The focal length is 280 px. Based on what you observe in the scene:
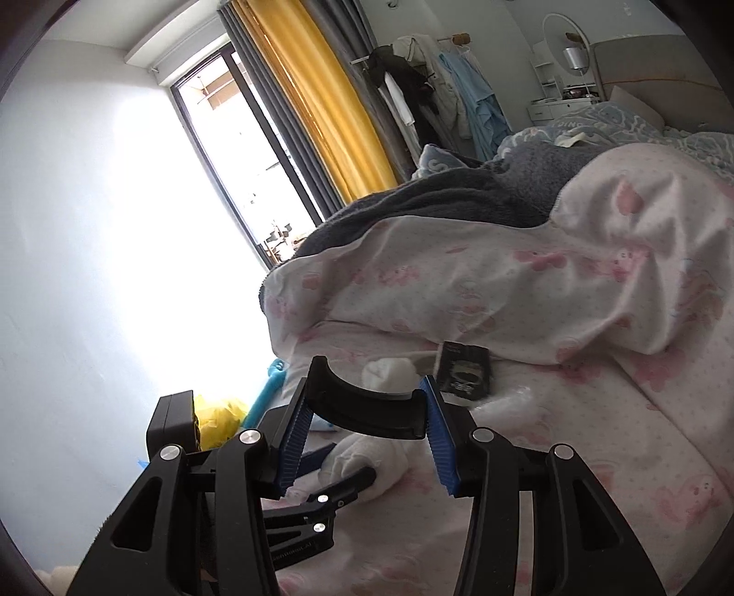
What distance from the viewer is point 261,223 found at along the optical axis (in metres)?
2.50

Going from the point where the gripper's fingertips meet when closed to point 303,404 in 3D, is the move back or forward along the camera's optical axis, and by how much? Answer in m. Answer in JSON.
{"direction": "back", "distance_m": 0.027}

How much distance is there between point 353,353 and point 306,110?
6.291 ft

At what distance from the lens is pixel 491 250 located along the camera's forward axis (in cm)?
29.4

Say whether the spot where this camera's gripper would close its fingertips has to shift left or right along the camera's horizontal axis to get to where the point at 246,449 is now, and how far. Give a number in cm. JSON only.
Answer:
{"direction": "left", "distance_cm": 3.5}

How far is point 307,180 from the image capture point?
71.63 inches

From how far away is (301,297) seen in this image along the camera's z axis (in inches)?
17.68

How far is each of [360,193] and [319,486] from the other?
6.398ft

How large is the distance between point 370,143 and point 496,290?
1871mm

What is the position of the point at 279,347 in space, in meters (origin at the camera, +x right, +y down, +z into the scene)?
(-0.170, 0.074, 0.526)

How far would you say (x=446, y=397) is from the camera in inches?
9.06

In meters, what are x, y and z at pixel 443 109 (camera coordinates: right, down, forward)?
(0.535, -1.391, 1.555)

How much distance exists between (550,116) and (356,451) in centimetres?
244.8

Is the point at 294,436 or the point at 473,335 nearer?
the point at 294,436

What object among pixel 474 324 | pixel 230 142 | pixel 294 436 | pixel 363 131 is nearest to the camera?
pixel 294 436

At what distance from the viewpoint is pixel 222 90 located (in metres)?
2.19

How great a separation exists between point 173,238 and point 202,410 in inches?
41.43

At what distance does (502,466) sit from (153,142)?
7.634 ft

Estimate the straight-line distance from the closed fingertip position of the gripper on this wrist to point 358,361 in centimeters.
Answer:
23.4

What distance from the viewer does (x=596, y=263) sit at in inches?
7.94

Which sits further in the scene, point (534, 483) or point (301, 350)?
point (301, 350)

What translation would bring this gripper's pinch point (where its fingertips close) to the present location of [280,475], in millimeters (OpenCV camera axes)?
(-25, 10, -63)

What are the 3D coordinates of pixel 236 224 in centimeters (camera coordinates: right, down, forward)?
(-114.5, -74.2, 220.7)

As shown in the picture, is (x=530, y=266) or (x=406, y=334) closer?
(x=530, y=266)

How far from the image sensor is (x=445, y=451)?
77 millimetres

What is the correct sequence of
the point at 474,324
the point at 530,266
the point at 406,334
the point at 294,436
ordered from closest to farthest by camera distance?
1. the point at 294,436
2. the point at 530,266
3. the point at 474,324
4. the point at 406,334

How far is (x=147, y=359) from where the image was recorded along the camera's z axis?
0.96 meters
